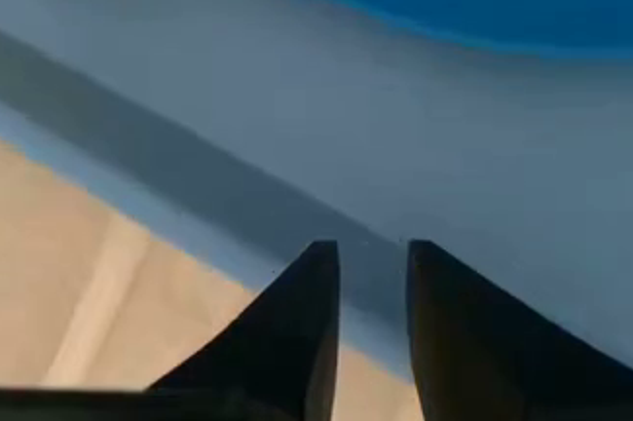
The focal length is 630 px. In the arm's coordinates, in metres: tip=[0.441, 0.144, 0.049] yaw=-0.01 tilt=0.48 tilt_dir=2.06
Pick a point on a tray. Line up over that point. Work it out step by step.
Tray: at (559, 195)
Where the gripper would land: (394, 257)
Error right in the picture ≈ 0.038 m
Error up in the picture ≈ 0.013 m
Picture right, in the arm's axes = (cos(yaw), sin(yaw)) = (cos(-0.01), sin(-0.01)) = (1.000, -0.010)
Picture up, in the arm's axes = (-sin(yaw), cos(yaw)) = (0.010, 1.000)
Move = error right × picture right + error up × picture up = 0.038 × (1.000, -0.010) + 0.013 × (0.010, 1.000) = (0.038, 0.013) m
New position = tip + move = (0.441, 0.144) + (0.038, 0.013) = (0.479, 0.157) m
Length of the move = √(0.038² + 0.013²) = 0.040 m
Already lined up (within 0.02 m)? 0.040 ≥ 0.02, so no
